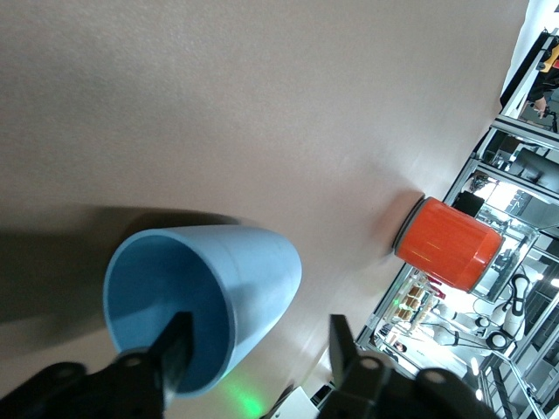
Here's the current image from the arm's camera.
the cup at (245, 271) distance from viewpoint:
15.7 centimetres
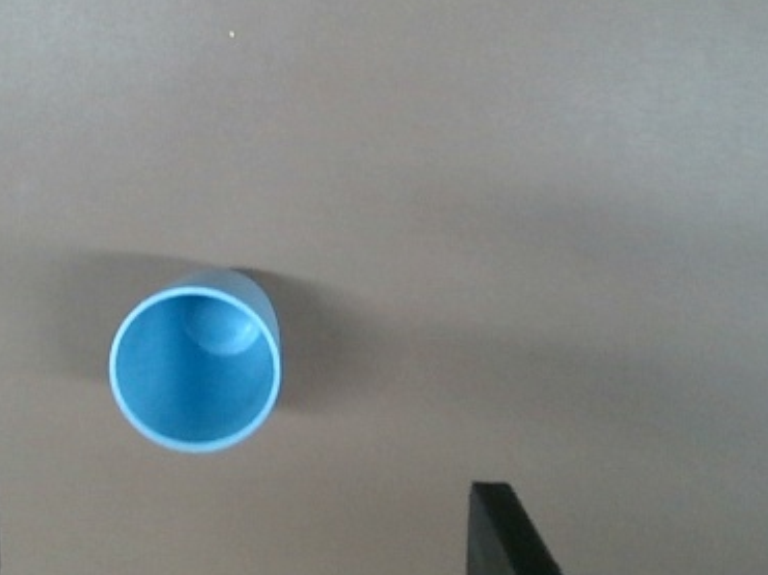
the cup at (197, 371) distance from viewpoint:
44.8 centimetres
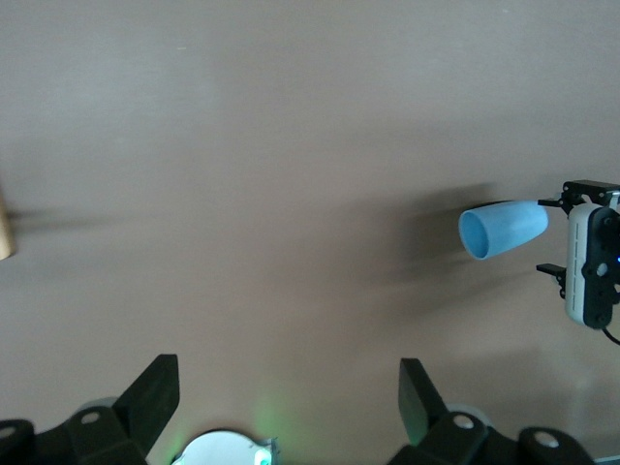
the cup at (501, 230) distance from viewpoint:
51.0 centimetres
